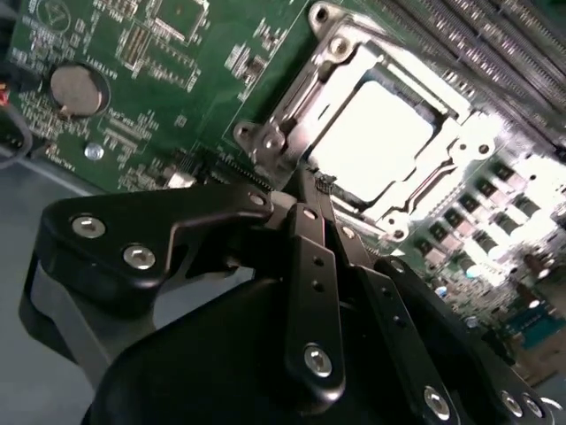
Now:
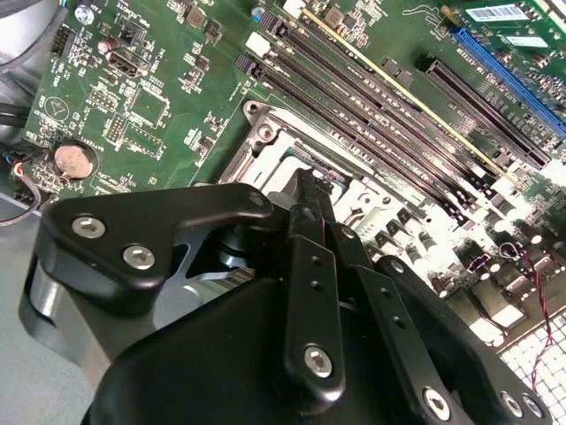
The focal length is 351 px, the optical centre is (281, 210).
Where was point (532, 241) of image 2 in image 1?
out of view
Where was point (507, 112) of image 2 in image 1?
out of view
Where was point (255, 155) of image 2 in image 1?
[322, 80]
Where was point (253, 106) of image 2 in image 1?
[322, 11]
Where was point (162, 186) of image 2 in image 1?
[192, 129]
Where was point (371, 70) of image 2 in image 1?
out of view
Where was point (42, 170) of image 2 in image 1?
[34, 106]
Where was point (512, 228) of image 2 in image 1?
out of view
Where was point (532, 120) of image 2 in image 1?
out of view
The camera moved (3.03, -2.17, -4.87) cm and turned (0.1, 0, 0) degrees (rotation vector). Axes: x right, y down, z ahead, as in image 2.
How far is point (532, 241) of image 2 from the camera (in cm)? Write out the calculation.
In image 1: out of view, so can't triangulate
Depth ≈ 20.9 cm
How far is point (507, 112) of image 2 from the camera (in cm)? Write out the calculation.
In image 1: out of view, so can't triangulate
Depth ≈ 18.3 cm
